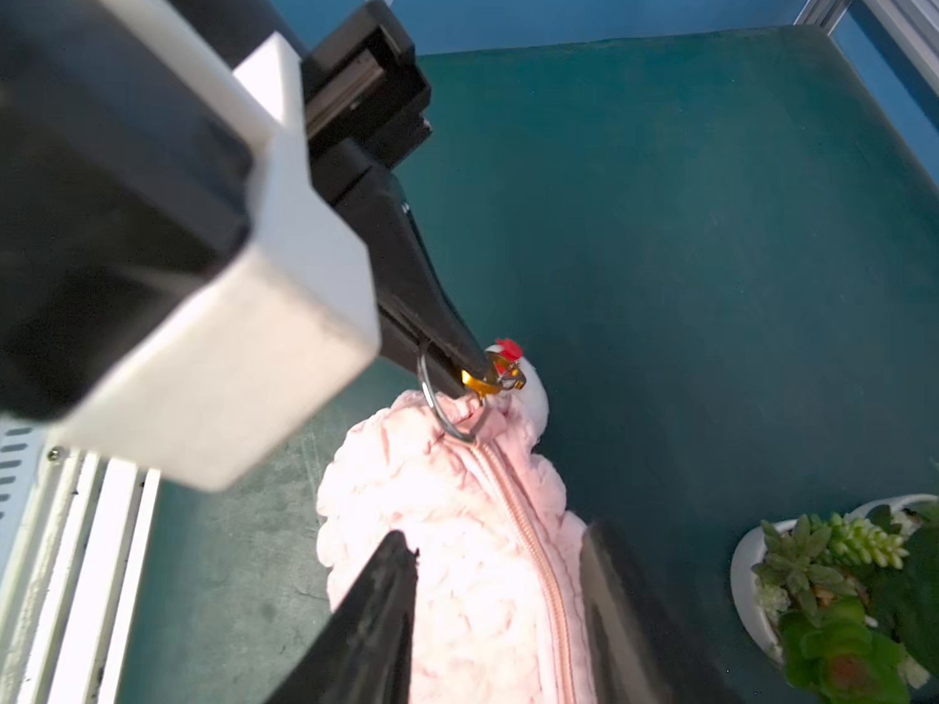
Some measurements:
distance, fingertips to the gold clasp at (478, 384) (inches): 3
